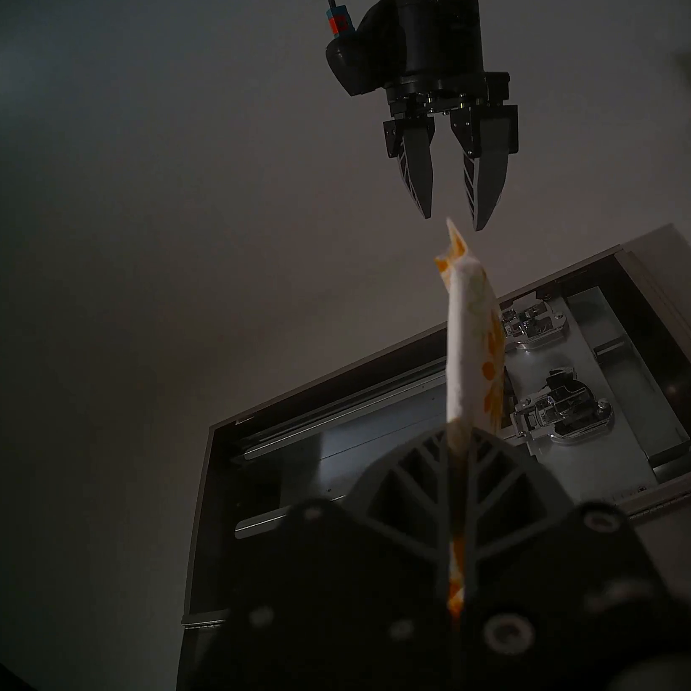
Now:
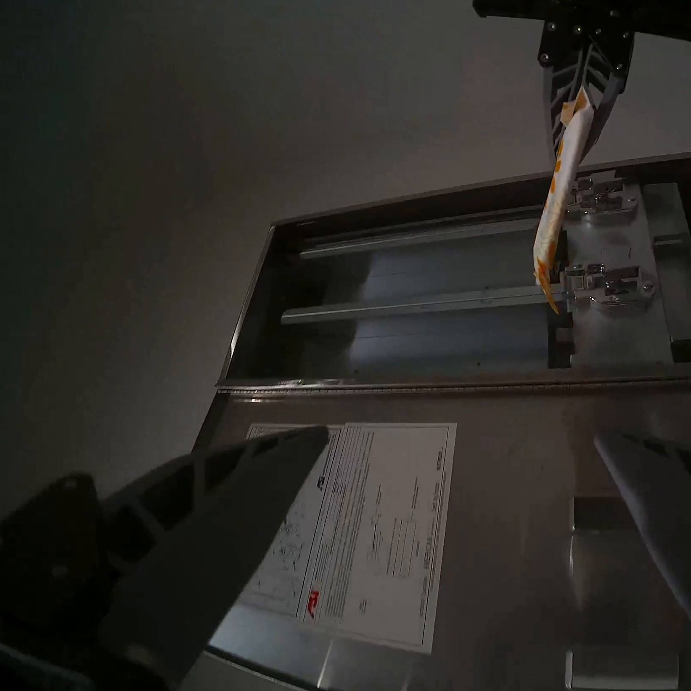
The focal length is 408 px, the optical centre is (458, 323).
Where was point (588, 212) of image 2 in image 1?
[521, 340]
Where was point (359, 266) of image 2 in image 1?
[310, 450]
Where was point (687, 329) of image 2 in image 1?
[659, 438]
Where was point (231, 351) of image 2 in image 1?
[190, 582]
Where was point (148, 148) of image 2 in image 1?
[84, 367]
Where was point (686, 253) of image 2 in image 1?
[631, 354]
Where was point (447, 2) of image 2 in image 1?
[337, 174]
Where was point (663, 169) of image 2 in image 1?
[580, 277]
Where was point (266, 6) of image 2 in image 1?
[167, 213]
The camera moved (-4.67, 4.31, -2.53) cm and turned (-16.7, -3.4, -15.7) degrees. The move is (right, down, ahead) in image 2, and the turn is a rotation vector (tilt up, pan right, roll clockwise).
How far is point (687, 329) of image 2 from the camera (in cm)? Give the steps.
In image 1: (659, 438)
Lens distortion: too large to triangulate
Depth by eye: about 40.3 cm
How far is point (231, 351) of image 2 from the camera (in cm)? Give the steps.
In image 1: (190, 582)
Lens distortion: too large to triangulate
Depth by eye: about 54.9 cm
